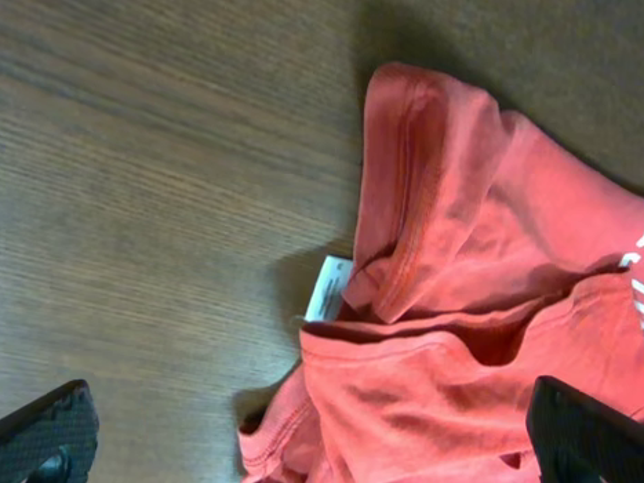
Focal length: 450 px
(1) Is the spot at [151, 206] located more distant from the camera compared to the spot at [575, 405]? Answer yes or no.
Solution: Yes.
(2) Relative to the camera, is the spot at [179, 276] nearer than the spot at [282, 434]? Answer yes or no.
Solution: Yes.
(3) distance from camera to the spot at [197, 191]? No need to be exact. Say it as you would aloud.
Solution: Seventeen centimetres.
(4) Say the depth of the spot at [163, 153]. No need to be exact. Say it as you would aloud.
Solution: Seventeen centimetres.
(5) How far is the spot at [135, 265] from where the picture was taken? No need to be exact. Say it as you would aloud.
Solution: Eighteen centimetres.
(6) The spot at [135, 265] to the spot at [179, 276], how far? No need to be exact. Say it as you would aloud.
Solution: Two centimetres.
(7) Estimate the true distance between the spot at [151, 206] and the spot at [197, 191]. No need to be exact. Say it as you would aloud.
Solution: Two centimetres.
